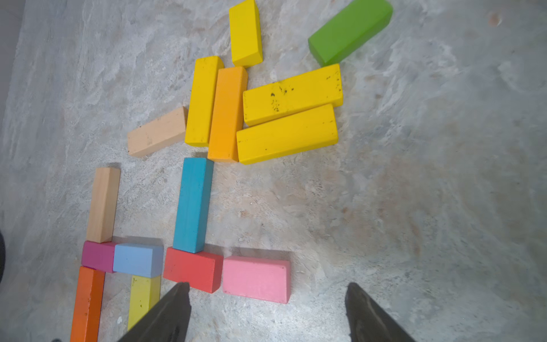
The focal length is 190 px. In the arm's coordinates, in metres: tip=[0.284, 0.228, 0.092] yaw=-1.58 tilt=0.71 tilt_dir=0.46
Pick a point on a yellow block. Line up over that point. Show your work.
Yellow block: pixel (312, 89)
Going straight down, the gripper lands at: (299, 257)
Gap right in the picture ≈ 0.019 m
Gap up in the picture ≈ 0.136 m
Picture right, in the arm's axes = (cos(yaw), sin(yaw)) = (cos(-1.58), sin(-1.58)) = (-0.009, -1.000)
Picture up, in the arm's axes = (-sin(yaw), cos(yaw)) = (1.000, -0.009)
Move = gap right × picture right + gap up × picture up = 0.019 × (-0.009, -1.000) + 0.136 × (1.000, -0.009) = (0.136, -0.020) m
Goal = tip + move = (0.284, 0.228) + (0.136, -0.020) = (0.420, 0.208) m
Distance to move = √(0.136² + (-0.020)²) = 0.137 m
Already lined up (within 0.02 m)? 0.137 ≥ 0.02, so no
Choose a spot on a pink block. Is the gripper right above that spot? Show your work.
Pink block: pixel (255, 278)
Going straight down, the gripper lands at: (299, 257)
Gap right in the picture ≈ -0.035 m
Gap up in the picture ≈ -0.016 m
Picture right, in the arm's axes = (cos(yaw), sin(yaw)) = (cos(-1.58), sin(-1.58)) = (-0.009, -1.000)
Picture up, in the arm's axes = (-sin(yaw), cos(yaw)) = (1.000, -0.009)
Move = gap right × picture right + gap up × picture up = -0.035 × (-0.009, -1.000) + (-0.016) × (1.000, -0.009) = (-0.016, 0.035) m
Goal = tip + move = (0.284, 0.228) + (-0.016, 0.035) = (0.268, 0.263) m
Distance to move = √((-0.016)² + 0.035²) = 0.038 m
Lined up (within 0.02 m)? 0.038 ≥ 0.02, so no
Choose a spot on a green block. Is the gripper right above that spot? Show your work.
Green block: pixel (365, 16)
Going straight down, the gripper lands at: (299, 257)
Gap right in the picture ≈ 0.063 m
Gap up in the picture ≈ 0.187 m
Picture right, in the arm's axes = (cos(yaw), sin(yaw)) = (cos(-1.58), sin(-1.58)) = (-0.009, -1.000)
Picture up, in the arm's axes = (-sin(yaw), cos(yaw)) = (1.000, -0.009)
Move = gap right × picture right + gap up × picture up = 0.063 × (-0.009, -1.000) + 0.187 × (1.000, -0.009) = (0.186, -0.065) m
Goal = tip + move = (0.284, 0.228) + (0.186, -0.065) = (0.470, 0.163) m
Distance to move = √(0.186² + (-0.065)²) = 0.197 m
Lined up (within 0.02 m)? 0.197 ≥ 0.02, so no
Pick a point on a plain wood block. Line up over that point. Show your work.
Plain wood block: pixel (107, 175)
Going straight down, the gripper lands at: (299, 257)
Gap right in the picture ≈ -0.245 m
Gap up in the picture ≈ 0.081 m
Picture right, in the arm's axes = (cos(yaw), sin(yaw)) = (cos(-1.58), sin(-1.58)) = (-0.009, -1.000)
Picture up, in the arm's axes = (-sin(yaw), cos(yaw)) = (1.000, -0.009)
Move = gap right × picture right + gap up × picture up = -0.245 × (-0.009, -1.000) + 0.081 × (1.000, -0.009) = (0.083, 0.244) m
Goal = tip + move = (0.284, 0.228) + (0.083, 0.244) = (0.367, 0.472) m
Distance to move = √(0.083² + 0.244²) = 0.258 m
Already lined up (within 0.02 m)? 0.258 ≥ 0.02, so no
